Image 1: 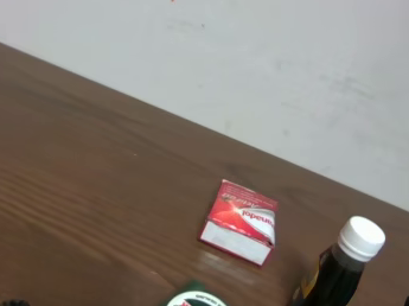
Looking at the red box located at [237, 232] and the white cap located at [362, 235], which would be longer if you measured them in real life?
The red box
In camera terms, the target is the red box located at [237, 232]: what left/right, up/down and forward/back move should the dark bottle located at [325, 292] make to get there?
Left by 2.5 in, up by 1.5 in, forward by 2.7 in
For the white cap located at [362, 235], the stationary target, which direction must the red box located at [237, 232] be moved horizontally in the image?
Right
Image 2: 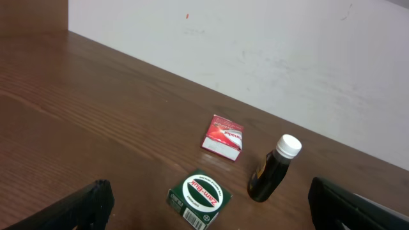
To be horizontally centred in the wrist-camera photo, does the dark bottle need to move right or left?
Left
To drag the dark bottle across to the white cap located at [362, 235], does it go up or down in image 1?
Up
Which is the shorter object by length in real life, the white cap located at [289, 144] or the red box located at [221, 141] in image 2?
The white cap
